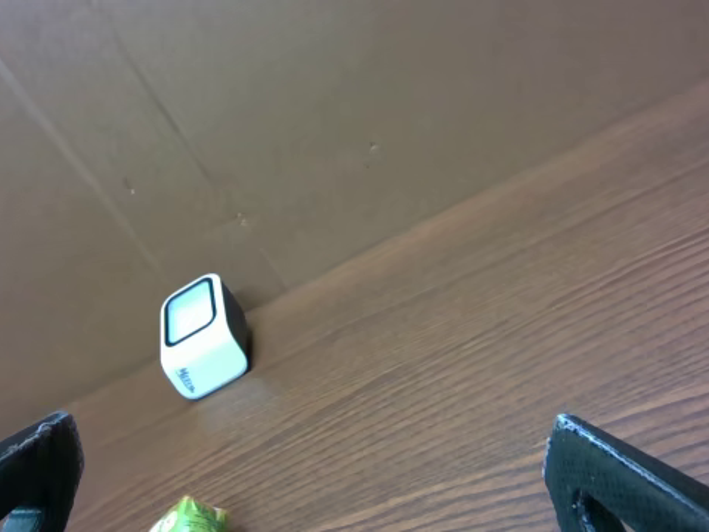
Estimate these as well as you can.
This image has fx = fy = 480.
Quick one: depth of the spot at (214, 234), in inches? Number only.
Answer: 24.9
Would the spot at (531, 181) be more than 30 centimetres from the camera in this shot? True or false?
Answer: True
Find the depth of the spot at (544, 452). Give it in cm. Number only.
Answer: 29.0
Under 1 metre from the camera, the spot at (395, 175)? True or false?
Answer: True
